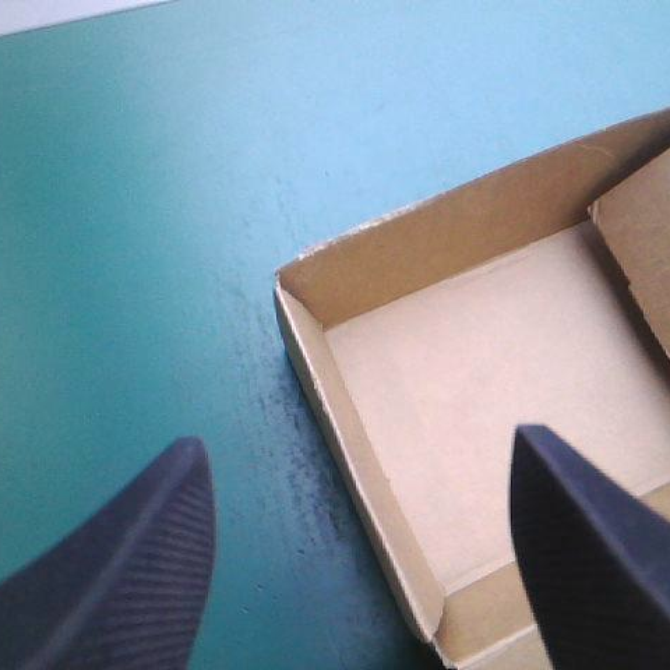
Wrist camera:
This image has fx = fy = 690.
Tell me the along-axis distance from the gripper's tips to the box at (x=479, y=313). Measure in metres. A rough figure will do. Use a full sentence.
The approach depth from the fingertips to the box at (x=479, y=313) is about 0.33 m.
How far left/right must the TCP travel to sit in line with the box at (x=479, y=313), in metres? A rough figure will do. Use a full sentence.
To line the gripper up with the box at (x=479, y=313), it needs to move 0.09 m right.
